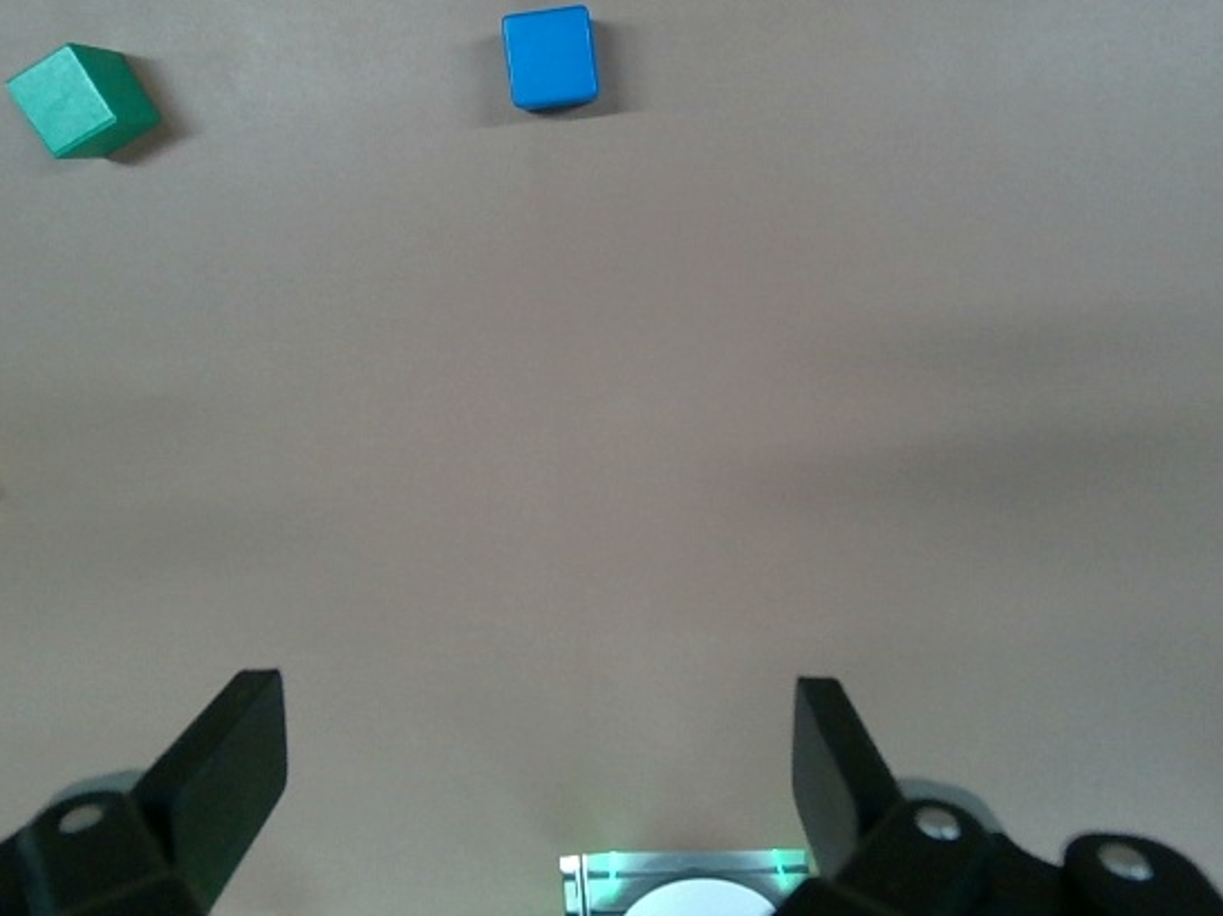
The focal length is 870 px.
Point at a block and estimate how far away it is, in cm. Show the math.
Location: (86, 104)
Edges: (35, 131), (131, 72)
Size in the image = √((131 - 35)² + (131 - 72)²) = 113 px
Physical size ≈ 6.5 cm
Depth = focal length · physical size / size in the image = 870 · 6.5 / 113 = 50.0 cm
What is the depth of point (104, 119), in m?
0.502
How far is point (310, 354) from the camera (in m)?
0.589
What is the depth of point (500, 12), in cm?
52.9
